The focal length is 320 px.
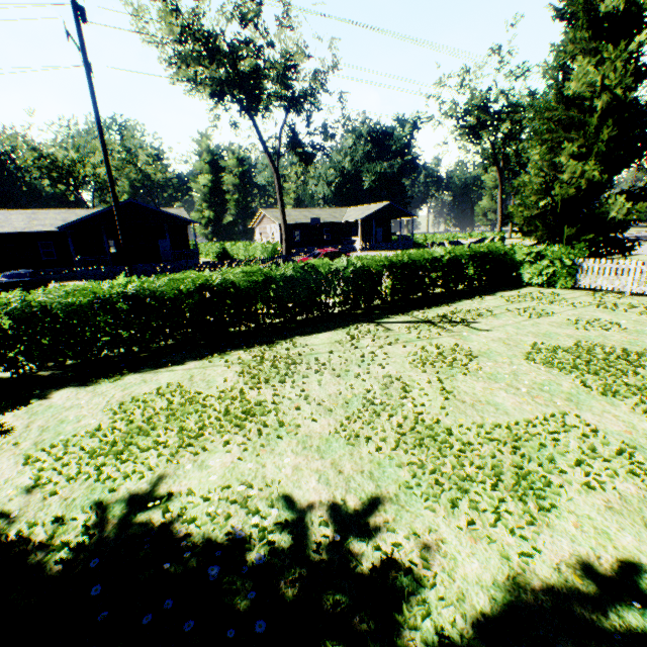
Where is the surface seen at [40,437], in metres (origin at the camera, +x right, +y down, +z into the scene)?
(-4.72, 1.90, 5.41)

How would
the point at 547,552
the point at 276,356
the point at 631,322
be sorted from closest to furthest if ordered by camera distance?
1. the point at 547,552
2. the point at 276,356
3. the point at 631,322

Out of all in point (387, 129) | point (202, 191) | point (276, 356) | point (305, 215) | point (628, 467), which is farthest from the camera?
point (202, 191)

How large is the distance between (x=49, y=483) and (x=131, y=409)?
1874 mm

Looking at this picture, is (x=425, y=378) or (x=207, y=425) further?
(x=425, y=378)

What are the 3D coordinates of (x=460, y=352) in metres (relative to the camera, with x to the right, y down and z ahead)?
(3.36, 0.71, 7.93)

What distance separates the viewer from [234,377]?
7.27 metres

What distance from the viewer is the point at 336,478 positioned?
4152 millimetres

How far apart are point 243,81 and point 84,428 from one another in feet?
87.2

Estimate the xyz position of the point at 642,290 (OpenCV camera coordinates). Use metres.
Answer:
(12.19, -1.26, 12.37)

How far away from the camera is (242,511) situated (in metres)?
3.74

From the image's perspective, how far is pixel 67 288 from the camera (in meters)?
8.44

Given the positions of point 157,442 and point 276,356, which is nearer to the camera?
point 157,442

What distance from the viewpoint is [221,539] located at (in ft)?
11.2

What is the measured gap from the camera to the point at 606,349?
776 cm

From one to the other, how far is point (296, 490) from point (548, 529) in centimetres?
272

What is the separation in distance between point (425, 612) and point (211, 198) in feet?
251

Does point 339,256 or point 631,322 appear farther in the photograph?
point 339,256

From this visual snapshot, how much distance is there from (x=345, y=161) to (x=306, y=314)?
5857 centimetres

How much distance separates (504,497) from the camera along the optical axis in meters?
3.66

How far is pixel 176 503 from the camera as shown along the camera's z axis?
3.89 metres

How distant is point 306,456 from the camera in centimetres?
459

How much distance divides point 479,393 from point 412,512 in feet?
10.5
